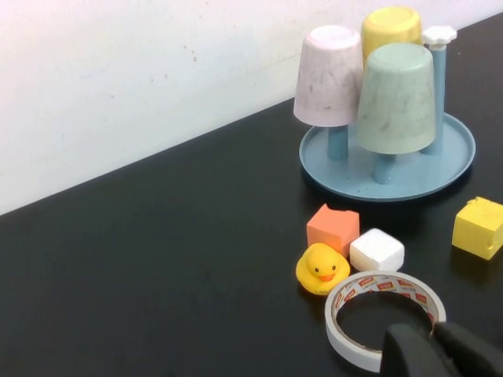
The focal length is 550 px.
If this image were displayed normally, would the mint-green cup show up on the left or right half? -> right
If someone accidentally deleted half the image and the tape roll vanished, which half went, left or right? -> right
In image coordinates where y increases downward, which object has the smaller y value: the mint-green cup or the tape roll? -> the mint-green cup
